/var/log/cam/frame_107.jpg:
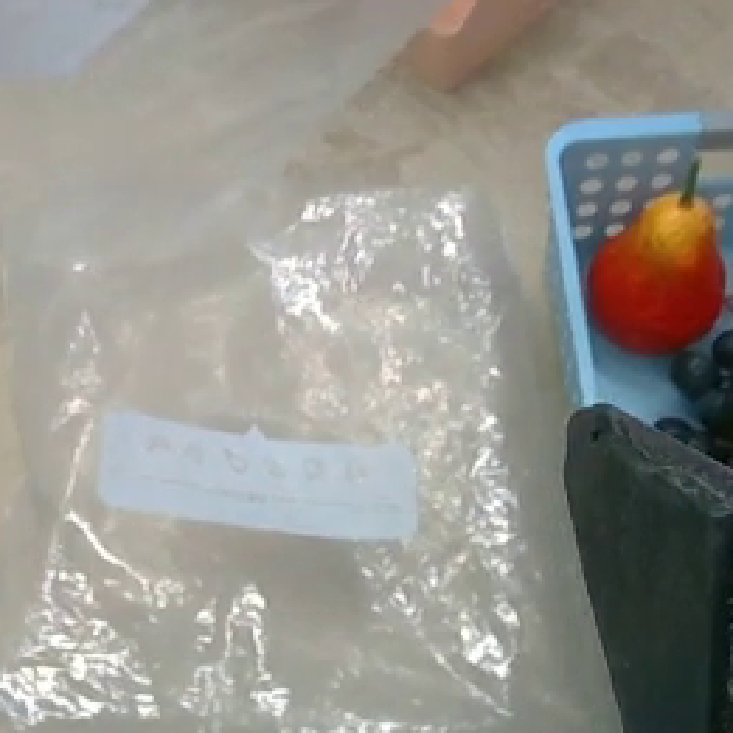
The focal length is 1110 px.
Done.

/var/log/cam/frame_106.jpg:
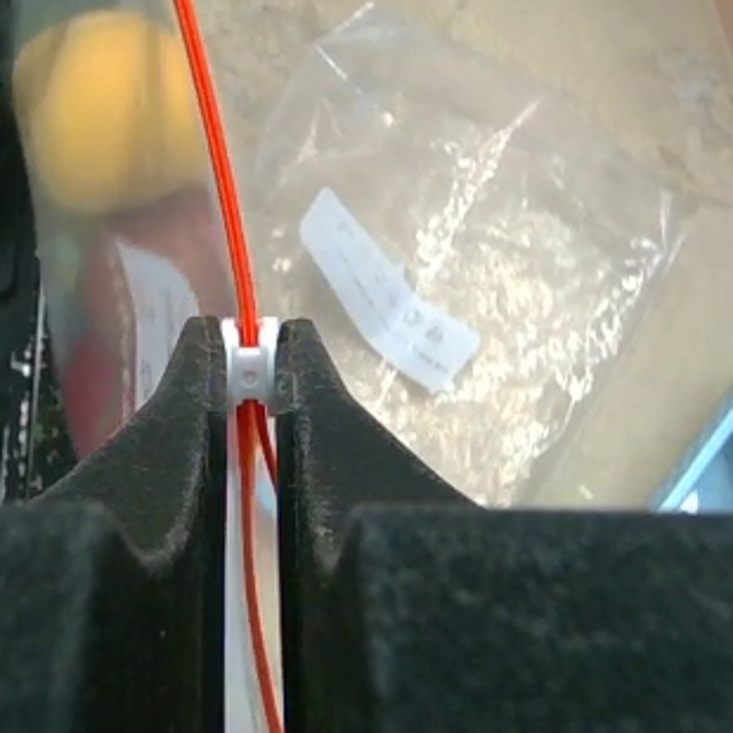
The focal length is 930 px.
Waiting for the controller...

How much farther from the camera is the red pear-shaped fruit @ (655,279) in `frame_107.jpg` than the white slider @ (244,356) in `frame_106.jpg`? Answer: 32.1 cm
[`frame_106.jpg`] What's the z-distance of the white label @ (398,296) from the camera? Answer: 48.6 cm
